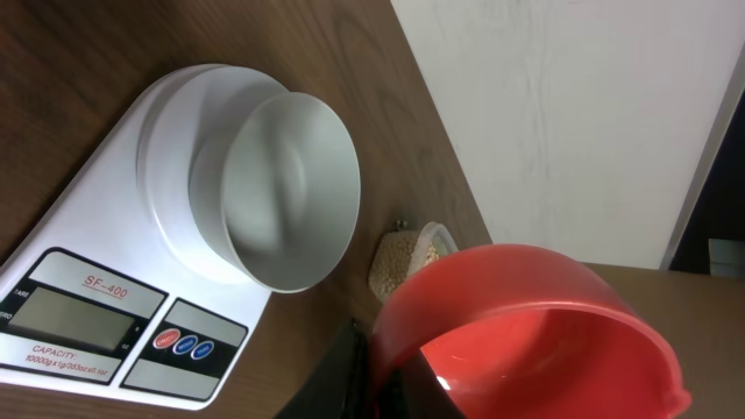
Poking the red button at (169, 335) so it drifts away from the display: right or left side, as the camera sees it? left
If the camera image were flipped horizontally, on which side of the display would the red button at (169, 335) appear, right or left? left
